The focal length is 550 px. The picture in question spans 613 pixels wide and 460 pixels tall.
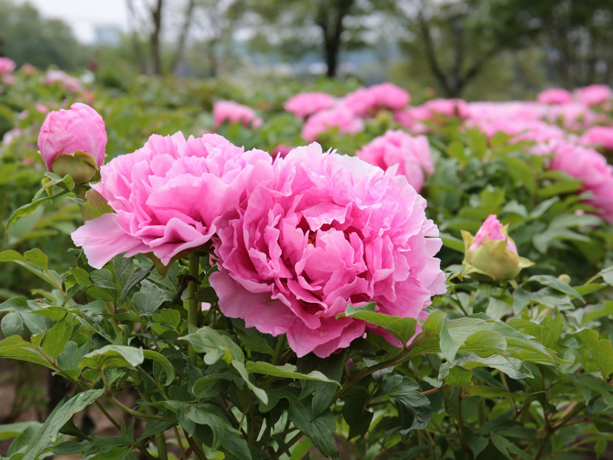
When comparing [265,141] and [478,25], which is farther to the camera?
[478,25]

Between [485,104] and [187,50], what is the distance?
46.4m

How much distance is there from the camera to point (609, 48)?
1828 centimetres

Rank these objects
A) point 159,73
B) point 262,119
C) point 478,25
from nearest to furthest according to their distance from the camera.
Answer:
point 262,119
point 159,73
point 478,25

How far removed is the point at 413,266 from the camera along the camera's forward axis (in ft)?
2.07

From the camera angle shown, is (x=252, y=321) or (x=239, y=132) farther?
(x=239, y=132)

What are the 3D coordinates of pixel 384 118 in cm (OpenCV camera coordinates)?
(36, -52, 253)

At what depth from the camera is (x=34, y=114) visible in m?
1.91

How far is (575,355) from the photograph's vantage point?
0.89 meters

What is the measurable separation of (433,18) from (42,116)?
30.6m

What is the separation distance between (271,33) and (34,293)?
108 feet

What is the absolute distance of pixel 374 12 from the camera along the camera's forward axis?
1098 inches

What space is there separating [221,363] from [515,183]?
50.2 inches

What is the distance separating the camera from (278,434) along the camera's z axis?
0.80 m

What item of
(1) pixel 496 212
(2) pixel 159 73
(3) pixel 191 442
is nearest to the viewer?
(3) pixel 191 442

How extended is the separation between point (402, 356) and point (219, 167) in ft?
1.02

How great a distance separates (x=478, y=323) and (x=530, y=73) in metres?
37.1

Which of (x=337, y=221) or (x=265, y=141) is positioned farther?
(x=265, y=141)

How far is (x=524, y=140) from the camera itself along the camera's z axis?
1.75m

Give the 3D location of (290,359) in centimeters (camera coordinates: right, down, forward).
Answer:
(-2, 17, 71)

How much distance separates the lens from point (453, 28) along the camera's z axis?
29.2 m

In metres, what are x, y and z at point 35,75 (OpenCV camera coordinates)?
(-2.17, -1.24, 4.43)

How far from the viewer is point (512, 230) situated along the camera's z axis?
138 cm
